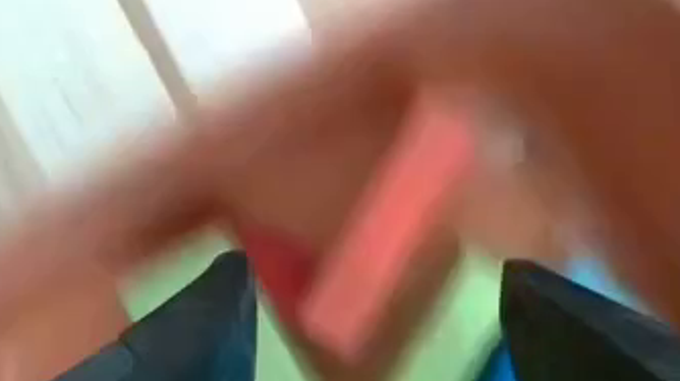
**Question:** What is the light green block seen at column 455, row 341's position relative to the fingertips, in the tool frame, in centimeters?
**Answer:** 2.2cm right, 3.9cm down and 4.0cm forward

